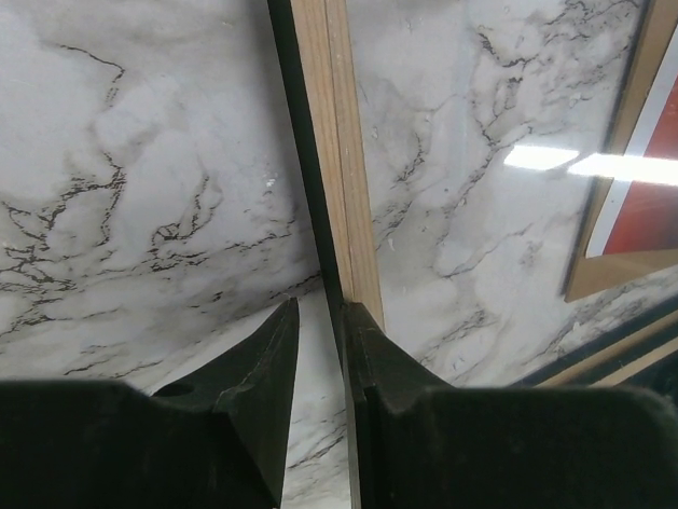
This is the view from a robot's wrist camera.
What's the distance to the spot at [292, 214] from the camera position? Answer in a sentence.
The z-distance from the camera to the spot at [292, 214] is 0.148 m.

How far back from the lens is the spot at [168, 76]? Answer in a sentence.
The z-distance from the camera to the spot at [168, 76] is 0.115 m.

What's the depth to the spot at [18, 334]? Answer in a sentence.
Seen from the camera, the spot at [18, 334] lies at a depth of 0.126 m.

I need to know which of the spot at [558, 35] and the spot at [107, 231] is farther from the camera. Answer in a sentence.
Of the spot at [558, 35] and the spot at [107, 231], the more remote from the camera is the spot at [558, 35].

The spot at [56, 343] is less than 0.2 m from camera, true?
Yes

